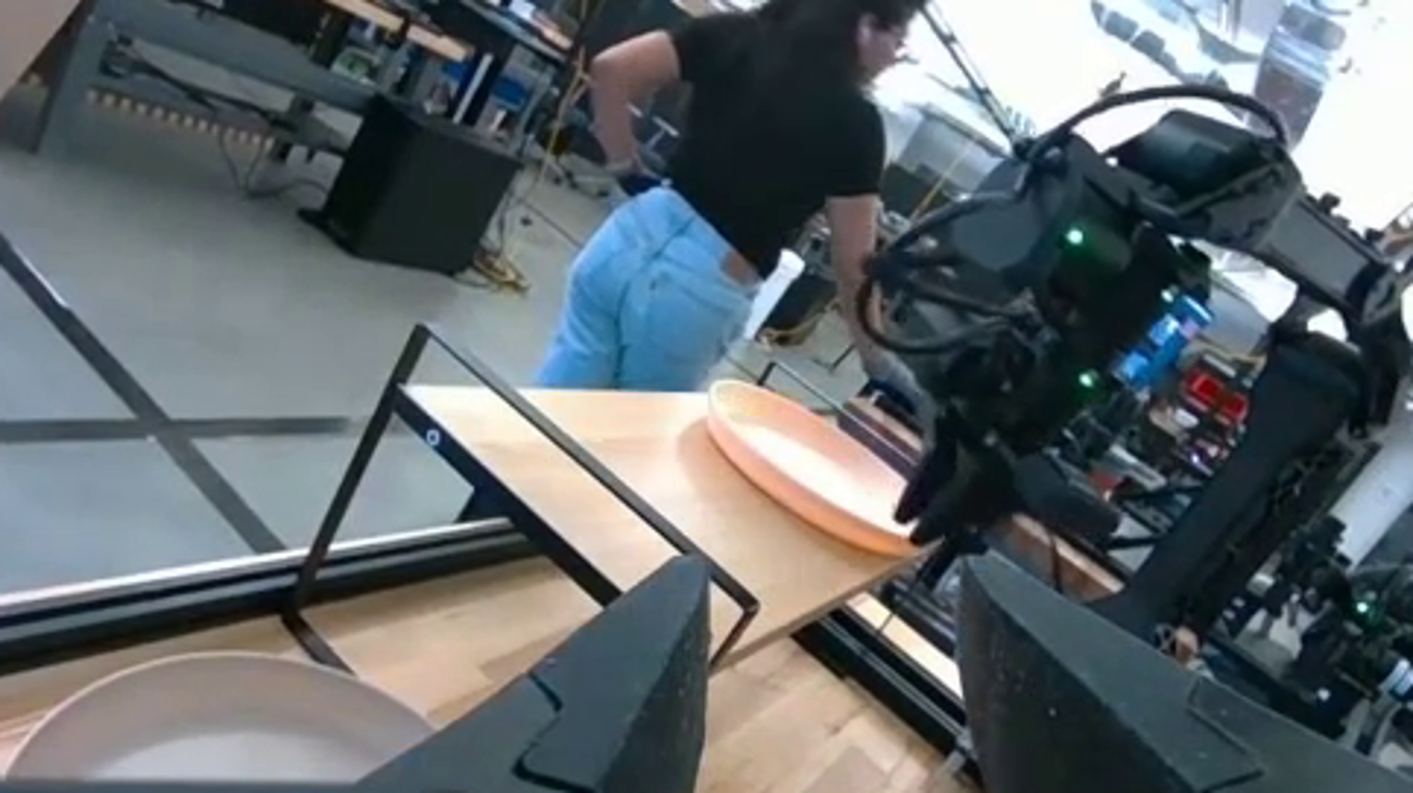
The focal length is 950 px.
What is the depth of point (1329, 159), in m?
4.054
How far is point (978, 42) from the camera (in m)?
4.581
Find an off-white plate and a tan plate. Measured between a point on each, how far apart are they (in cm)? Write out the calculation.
Off-white plate: at (200, 718), depth: about 40.0 cm
Tan plate: at (835, 504), depth: about 58.5 cm
Gap across the image: about 29.5 cm
Depth gap = 58.5 - 40.0 = 18.5 cm
Distance = sqrt(gap across the image^2 + depth gap^2) = sqrt(29.5^2 + 18.5^2) = 34.8 cm
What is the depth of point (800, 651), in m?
0.773
